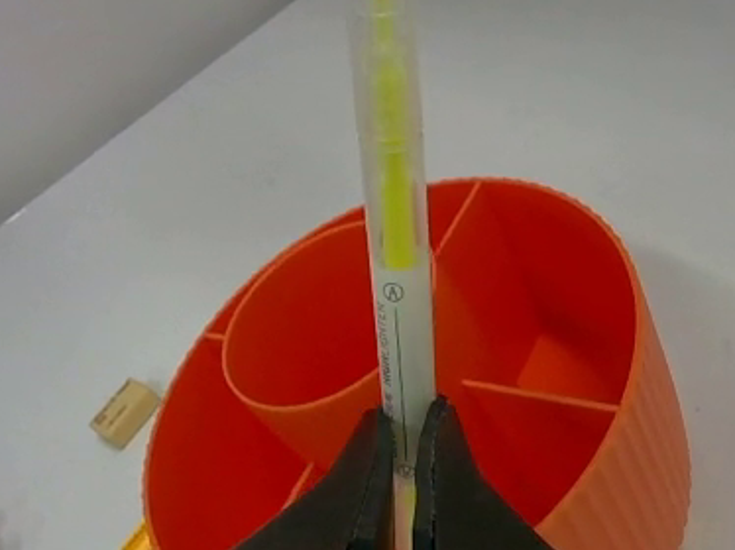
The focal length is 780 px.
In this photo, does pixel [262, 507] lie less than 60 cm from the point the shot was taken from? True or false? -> true
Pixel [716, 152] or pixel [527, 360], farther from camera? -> pixel [716, 152]
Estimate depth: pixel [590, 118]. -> 40.1 cm
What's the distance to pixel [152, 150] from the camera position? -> 64.6 cm
